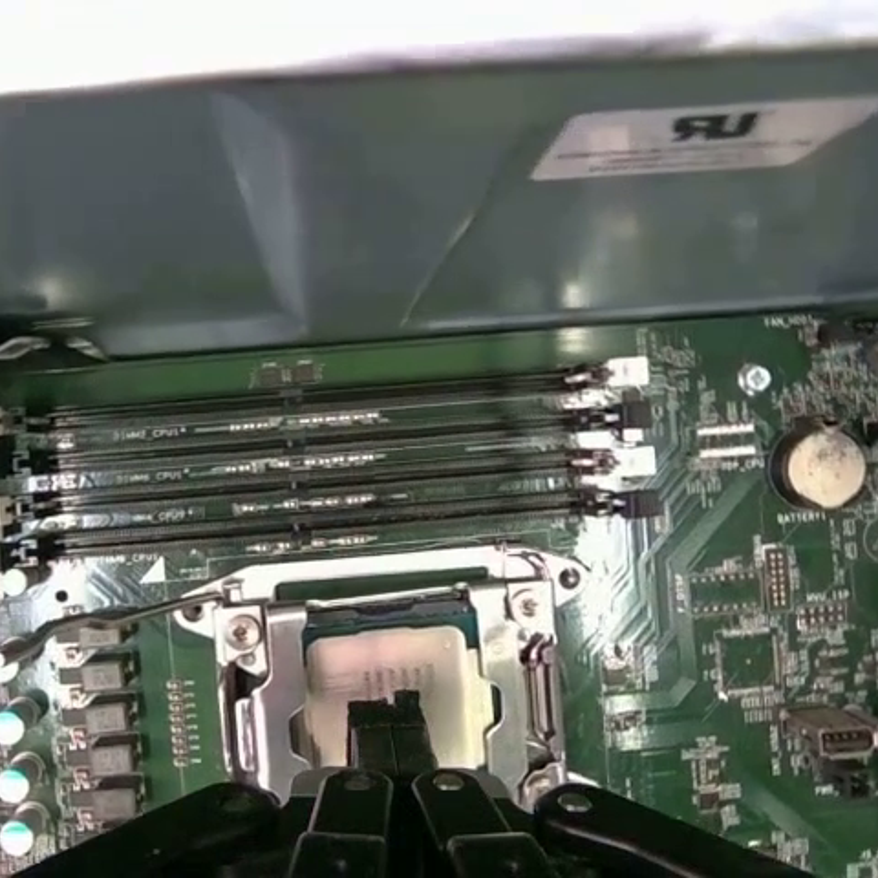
**I need the width of the round silvery coin battery @ (818, 465). Answer in inches. Round it. Tell me briefly.**
1 inch or so.

**What depth does the camera see the cpu cover @ (260, 705) at? Answer in inches. Round it. Tell me briefly.**
7 inches.

**What's the length of the vector from the green circuit board @ (789, 584) to the cpu cover @ (260, 705)? Answer in inches. Round it. Answer in a sentence.**
They're about 5 inches apart.

**Find the distance between the round silvery coin battery @ (818, 465) and the camera. Answer in inches. Round it. Answer in a sentence.**
The depth is 7 inches.

